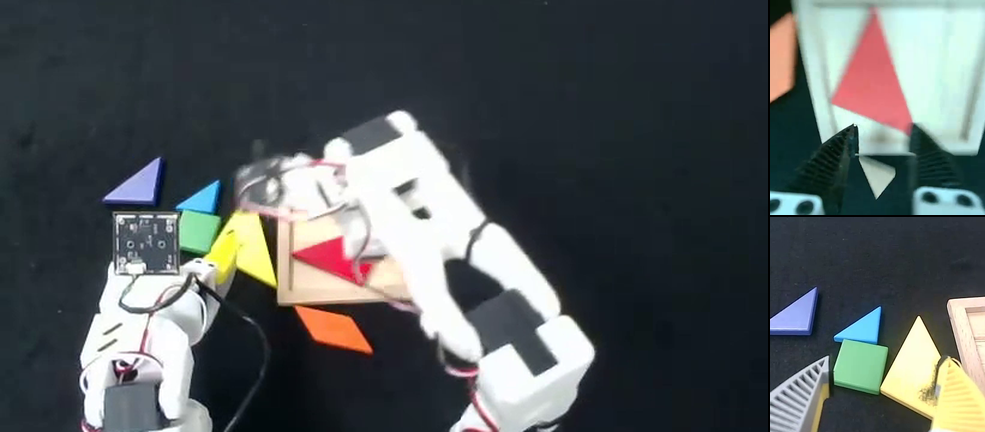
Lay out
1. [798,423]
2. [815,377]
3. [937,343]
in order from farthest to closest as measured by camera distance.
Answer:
[937,343] > [815,377] > [798,423]

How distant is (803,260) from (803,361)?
10.6 cm

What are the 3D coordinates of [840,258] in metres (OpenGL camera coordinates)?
(-0.035, 0.065, -0.244)

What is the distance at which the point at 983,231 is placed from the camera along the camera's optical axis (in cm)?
26.3

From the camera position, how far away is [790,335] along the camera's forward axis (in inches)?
7.94

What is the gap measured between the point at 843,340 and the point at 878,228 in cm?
13.8

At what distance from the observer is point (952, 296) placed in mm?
222

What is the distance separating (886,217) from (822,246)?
0.077m

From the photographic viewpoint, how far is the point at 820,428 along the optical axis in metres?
0.168

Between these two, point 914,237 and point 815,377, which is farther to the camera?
point 914,237

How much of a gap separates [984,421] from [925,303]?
13.4 cm

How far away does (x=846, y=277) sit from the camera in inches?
9.16

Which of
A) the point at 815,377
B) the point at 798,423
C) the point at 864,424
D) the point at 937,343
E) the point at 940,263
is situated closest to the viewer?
the point at 798,423

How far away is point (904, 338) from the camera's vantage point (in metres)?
0.202

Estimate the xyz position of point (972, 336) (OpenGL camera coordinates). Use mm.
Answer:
(67, -8, -192)

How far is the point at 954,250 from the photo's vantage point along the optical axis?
0.249 metres

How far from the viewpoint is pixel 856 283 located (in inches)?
9.01

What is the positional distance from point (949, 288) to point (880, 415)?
121 millimetres

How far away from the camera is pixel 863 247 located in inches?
9.90

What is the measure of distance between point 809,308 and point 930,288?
10.5 cm

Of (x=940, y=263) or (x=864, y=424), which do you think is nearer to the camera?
(x=864, y=424)

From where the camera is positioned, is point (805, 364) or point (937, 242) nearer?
point (805, 364)

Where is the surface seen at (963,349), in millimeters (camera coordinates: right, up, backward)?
(60, -17, -189)
